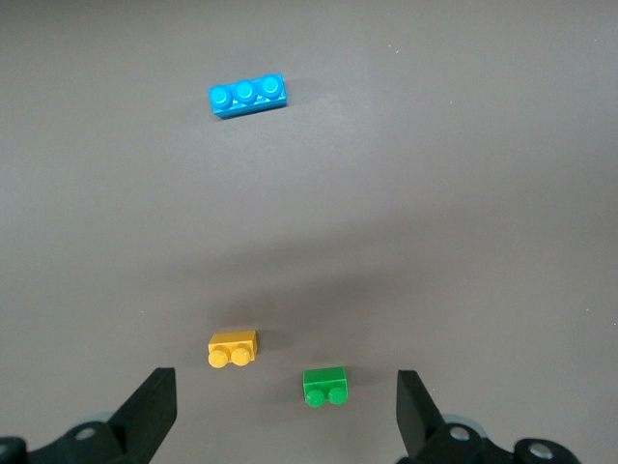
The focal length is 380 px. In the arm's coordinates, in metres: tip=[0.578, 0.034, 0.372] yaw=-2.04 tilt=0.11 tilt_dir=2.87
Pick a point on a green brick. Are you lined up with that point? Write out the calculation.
Green brick: pixel (323, 384)
Where the gripper would land: (299, 228)
Error right in the picture ≈ 0.029 m
Error up in the picture ≈ -0.223 m
Picture right, in the arm's axes = (cos(yaw), sin(yaw)) = (cos(-2.04), sin(-2.04)) = (-0.452, -0.892)
Picture up, in the arm's axes = (-sin(yaw), cos(yaw)) = (0.892, -0.452)
Move = error right × picture right + error up × picture up = 0.029 × (-0.452, -0.892) + (-0.223) × (0.892, -0.452) = (-0.212, 0.075) m
Goal = tip + move = (0.578, 0.034) + (-0.212, 0.075) = (0.366, 0.109) m
Length of the move = √((-0.212)² + 0.075²) = 0.225 m
Lined up (within 0.02 m)? 0.225 ≥ 0.02, so no
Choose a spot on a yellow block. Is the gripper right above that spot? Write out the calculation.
Yellow block: pixel (233, 347)
Where the gripper would land: (299, 228)
Error right in the picture ≈ -0.095 m
Error up in the picture ≈ -0.157 m
Picture right, in the arm's axes = (cos(yaw), sin(yaw)) = (cos(-2.04), sin(-2.04)) = (-0.452, -0.892)
Picture up, in the arm's axes = (-sin(yaw), cos(yaw)) = (0.892, -0.452)
Move = error right × picture right + error up × picture up = -0.095 × (-0.452, -0.892) + (-0.157) × (0.892, -0.452) = (-0.097, 0.156) m
Goal = tip + move = (0.578, 0.034) + (-0.097, 0.156) = (0.481, 0.190) m
Length of the move = √((-0.097)² + 0.156²) = 0.184 m
Lined up (within 0.02 m)? 0.184 ≥ 0.02, so no
